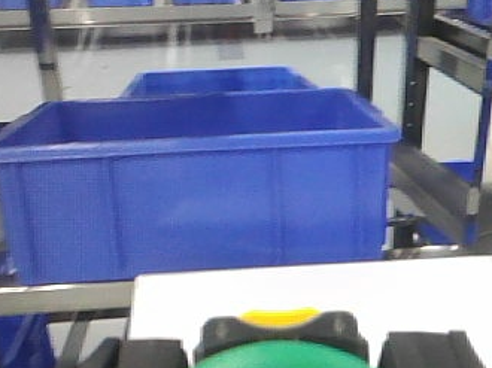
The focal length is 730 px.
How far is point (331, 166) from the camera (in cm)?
84.7
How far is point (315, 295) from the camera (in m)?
0.760
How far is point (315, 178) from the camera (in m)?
0.850
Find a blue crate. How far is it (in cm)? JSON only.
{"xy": [120, 188], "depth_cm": 83.1}
